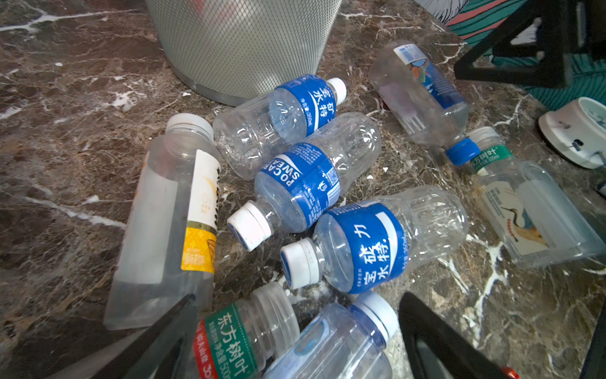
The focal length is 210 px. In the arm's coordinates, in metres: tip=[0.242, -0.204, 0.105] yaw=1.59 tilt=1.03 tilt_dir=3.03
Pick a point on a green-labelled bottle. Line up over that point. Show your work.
Green-labelled bottle: at (242, 338)
Spot straight below the gripper: (279, 311)
Gap right in the image ~ -0.021 m
Gap up in the image ~ -0.013 m
Image right, in the arm's axes = (cos(yaw), sin(yaw)) = (cos(1.59), sin(1.59)) = (-0.019, 1.000)
Image up, in the arm's axes = (-sin(yaw), cos(yaw)) = (-1.000, -0.019)
Move = gap right * image right + gap up * image up = -0.021 * (-0.019, 1.000) + (-0.013) * (-1.000, -0.019) = (0.013, -0.021) m
Target = tip + move = (0.242, -0.204) + (0.013, -0.021) = (0.255, -0.225) m
Distance to move = sqrt(0.013**2 + (-0.021)**2) = 0.025 m
Lined up before the move (within 0.02 m)? 0.025 >= 0.02, so no
